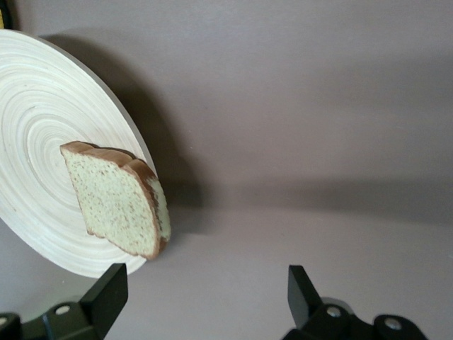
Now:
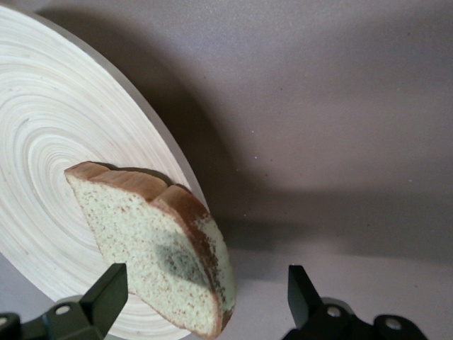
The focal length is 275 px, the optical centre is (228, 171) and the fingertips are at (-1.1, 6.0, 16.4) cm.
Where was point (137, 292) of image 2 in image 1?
[106, 234]
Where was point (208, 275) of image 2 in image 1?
[152, 212]
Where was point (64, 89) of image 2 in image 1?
[67, 91]
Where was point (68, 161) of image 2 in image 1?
[61, 140]
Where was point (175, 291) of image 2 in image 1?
[132, 227]
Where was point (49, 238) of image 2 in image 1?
[35, 199]
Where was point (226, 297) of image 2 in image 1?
[163, 227]
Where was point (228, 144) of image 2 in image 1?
[174, 137]
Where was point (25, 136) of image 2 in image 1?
[29, 118]
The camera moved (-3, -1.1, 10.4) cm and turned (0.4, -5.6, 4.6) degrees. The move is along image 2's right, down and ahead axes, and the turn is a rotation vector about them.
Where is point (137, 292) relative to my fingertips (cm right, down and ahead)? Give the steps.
In image 1: (106, 234)
Lens distortion: small
Corrected for the turn = (106, 234) rotated by (-0.4, 5.6, -4.6) degrees = (142, 242)
Shift in y = 242 − 292 = -50 px
Pixels from centre = 242 − 171 = 71 px
Depth = (focal length × move down − pixels from centre × move ahead) / shift = (275 × (-1.1) − 71 × 10.4) / (-50) = (-302.5 − 738.4) / (-50) = -1040.9 / (-50) = 20.8 cm
Right of the camera = (x − centre x) × depth / focal length = (137 − 228) × 20.8 / 275 = -6.9 cm
Down from the camera = (y − centre y) × depth / focal length = (292 − 171) × 20.8 / 275 = 9.2 cm
Offset = (right, down, depth) − fingertips = (-6.9, 9.2, 20.8) − (-1.1, 6.0, 16.4) = (-5.8, 3.2, 4.4) cm
Between the fingers? no
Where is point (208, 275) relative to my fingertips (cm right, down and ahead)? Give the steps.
In image 1: (152, 212)
Lens distortion: small
Corrected for the turn = (152, 212) rotated by (-0.4, 5.6, -4.6) degrees = (184, 218)
Shift in y = 218 − 275 = -57 px
Pixels from centre = 218 − 171 = 47 px
Depth = (focal length × move down − pixels from centre × move ahead) / shift = (275 × (-1.1) − 47 × 10.4) / (-57) = (-302.5 − 488.8) / (-57) = -791.3 / (-57) = 13.9 cm
Right of the camera = (x − centre x) × depth / focal length = (208 − 228) × 13.9 / 275 = -1.0 cm
Down from the camera = (y − centre y) × depth / focal length = (275 − 171) × 13.9 / 275 = 5.3 cm
Offset = (right, down, depth) − fingertips = (-1.0, 5.3, 13.9) − (-1.1, 6.0, 16.4) = (0.1, -0.7, -2.5) cm
Between the fingers? yes
